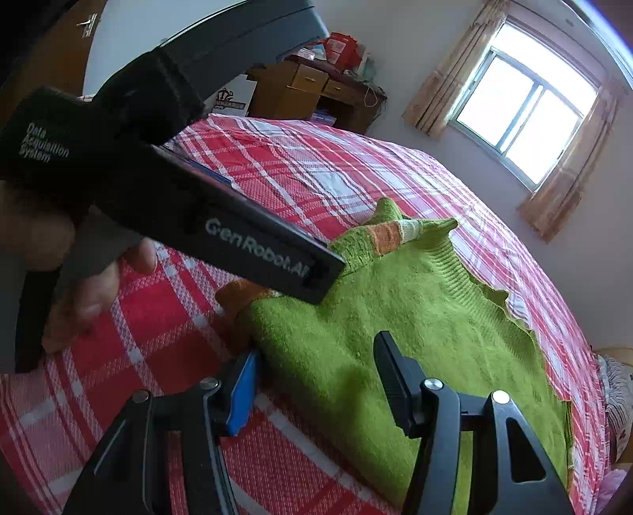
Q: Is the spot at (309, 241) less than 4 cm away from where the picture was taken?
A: no
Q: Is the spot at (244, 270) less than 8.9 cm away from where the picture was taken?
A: yes
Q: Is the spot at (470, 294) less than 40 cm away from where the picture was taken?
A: yes
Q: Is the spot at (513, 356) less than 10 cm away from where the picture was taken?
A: no
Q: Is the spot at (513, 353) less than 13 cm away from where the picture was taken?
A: no
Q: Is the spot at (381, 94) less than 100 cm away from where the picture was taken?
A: no
